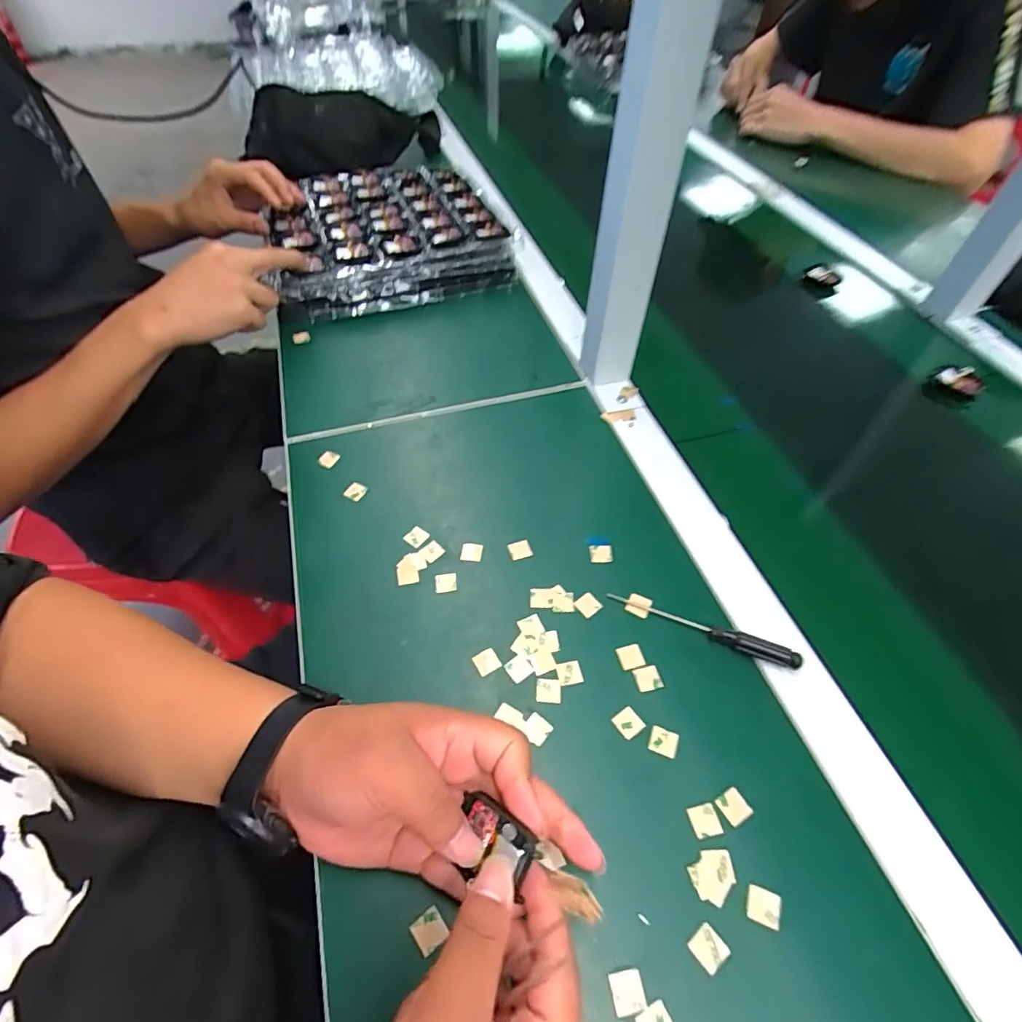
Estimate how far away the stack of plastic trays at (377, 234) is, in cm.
67.6
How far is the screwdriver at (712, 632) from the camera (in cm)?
37.1
